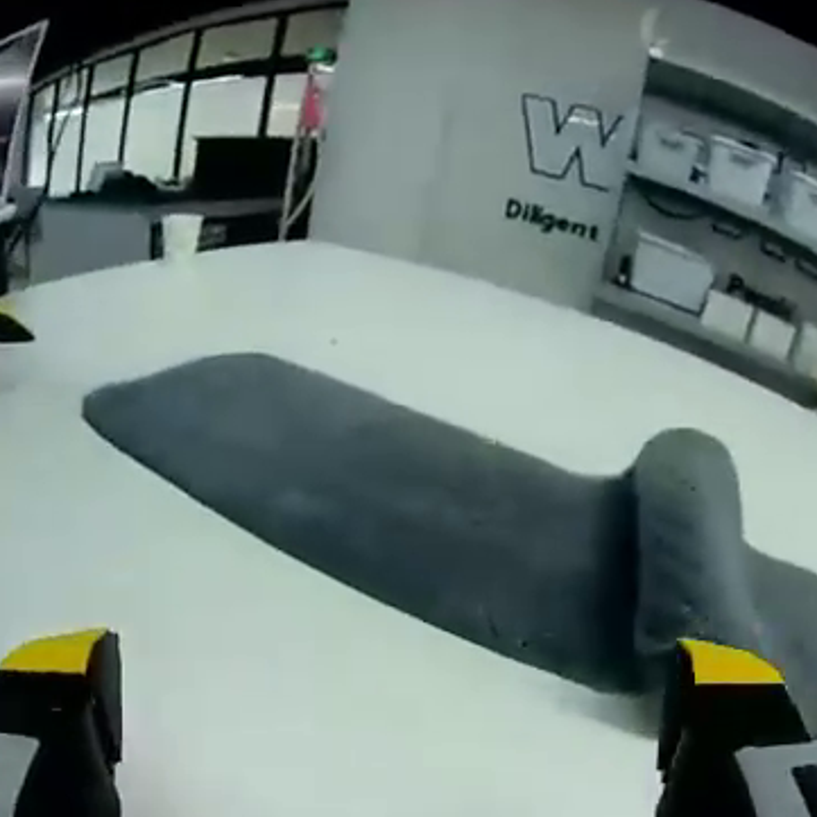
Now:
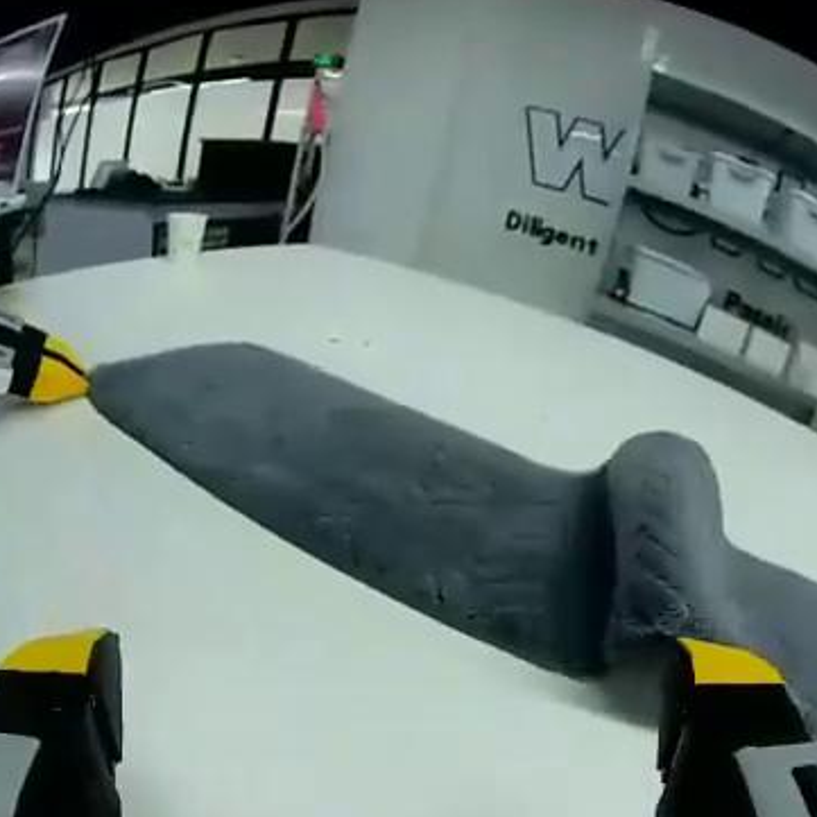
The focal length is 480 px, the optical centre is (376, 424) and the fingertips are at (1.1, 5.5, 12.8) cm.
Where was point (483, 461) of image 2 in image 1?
[505, 470]
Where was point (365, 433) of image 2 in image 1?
[385, 448]
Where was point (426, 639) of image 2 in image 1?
[437, 650]
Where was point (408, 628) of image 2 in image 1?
[418, 639]
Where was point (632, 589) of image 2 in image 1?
[654, 601]
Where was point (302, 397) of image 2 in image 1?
[317, 410]
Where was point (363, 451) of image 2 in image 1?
[383, 467]
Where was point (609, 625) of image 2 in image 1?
[635, 640]
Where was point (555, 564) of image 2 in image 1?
[578, 576]
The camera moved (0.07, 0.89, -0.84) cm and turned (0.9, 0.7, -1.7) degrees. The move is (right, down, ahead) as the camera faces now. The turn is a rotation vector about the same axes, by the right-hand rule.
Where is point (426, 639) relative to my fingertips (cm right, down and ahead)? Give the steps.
Same point in image 1: (437, 650)
Lens distortion: too large to triangulate
Depth ≈ 19.5 cm
Right of the camera ≈ 2.2 cm
Down from the camera ≈ 9.4 cm
Offset = (right, down, depth) - fingertips = (2.2, 9.4, 19.5) - (1.1, 5.5, 12.8) = (1.1, 3.9, 6.7) cm
Is that point where the fingertips would close? no
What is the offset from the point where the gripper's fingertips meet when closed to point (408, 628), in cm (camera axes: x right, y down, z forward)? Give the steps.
Same point in image 1: (418, 639)
Lens distortion: too large to triangulate
Depth ≈ 19.9 cm
Right of the camera ≈ 1.4 cm
Down from the camera ≈ 9.0 cm
Offset = (right, down, depth) - fingertips = (1.4, 9.0, 19.9) - (1.1, 5.5, 12.8) = (0.3, 3.5, 7.1) cm
Is that point where the fingertips would close? no
